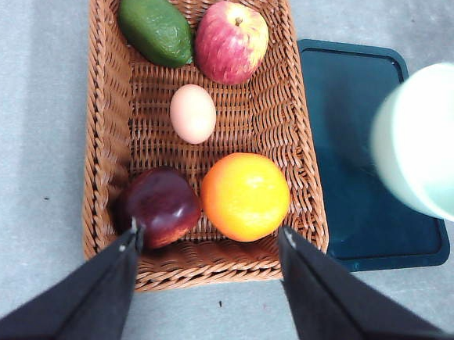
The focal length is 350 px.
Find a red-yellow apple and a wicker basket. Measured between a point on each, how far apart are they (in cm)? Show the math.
Red-yellow apple: pixel (231, 41), depth ~ 32.2 cm
Wicker basket: pixel (106, 105), depth ~ 29.9 cm
Difference across the image ~ 12.3 cm
Depth difference = 32.2 - 29.9 = 2.3 cm
Straight-line distance = sqrt(difference across the image**2 + depth difference**2) = sqrt(12.3**2 + 2.3**2) = 12.5 cm
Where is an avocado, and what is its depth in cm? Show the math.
Position in the image: (155, 26)
Opposite edges: (137, 49), (176, 7)
Size in pixels = sqrt((176 - 137)**2 + (49 - 7)**2) = 57 px
Actual size ~ 5.5 cm
Distance from the camera = focal length * actual size / size in pixels = 350 * 5.5 / 57 = 33.8 cm
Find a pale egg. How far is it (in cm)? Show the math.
Position in the image: (193, 114)
Opposite edges: (193, 84), (193, 144)
Size in pixels = 144 - 84 = 60 px
Actual size ~ 5.7 cm
Distance from the camera = focal length * actual size / size in pixels = 350 * 5.7 / 60 = 33.2 cm
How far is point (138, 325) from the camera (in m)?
0.305
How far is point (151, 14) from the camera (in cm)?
32.6
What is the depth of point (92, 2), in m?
0.315
